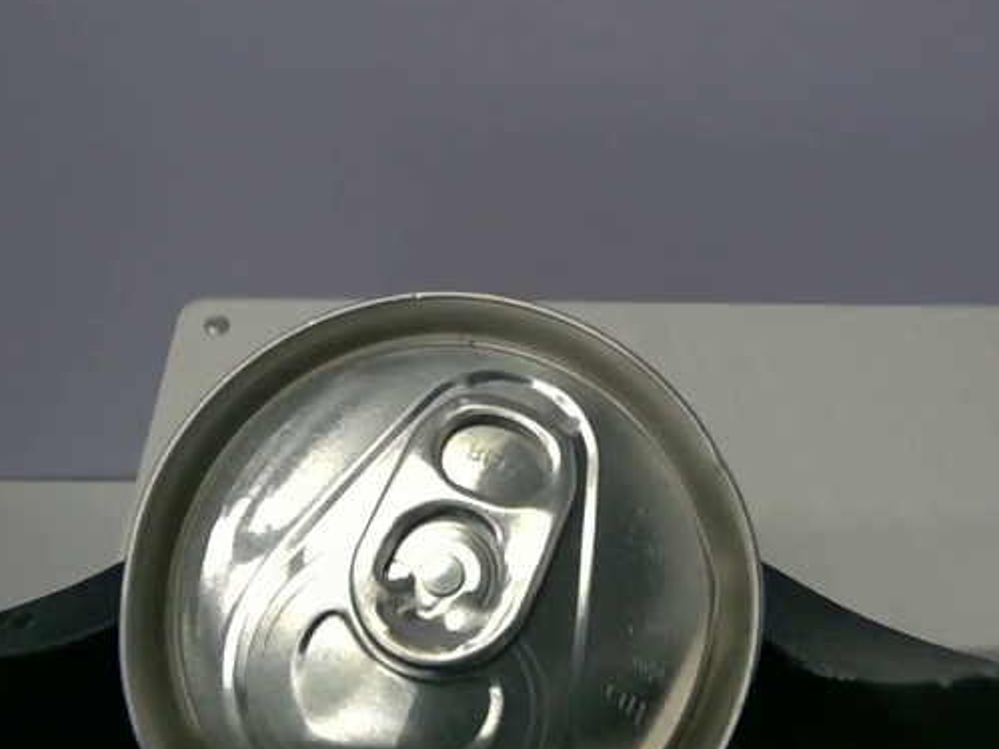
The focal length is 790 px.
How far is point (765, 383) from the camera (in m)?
0.397
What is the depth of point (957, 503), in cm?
35.9
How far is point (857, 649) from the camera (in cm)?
6.8
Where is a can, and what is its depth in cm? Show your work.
Pixel: (445, 583)
Opposite edges: (125, 580), (759, 580)
Size in the image = 759 - 125 = 634 px
Actual size: about 5.7 cm
Distance from the camera = focal length * actual size / size in the image = 790 * 5.7 / 634 = 7.1 cm
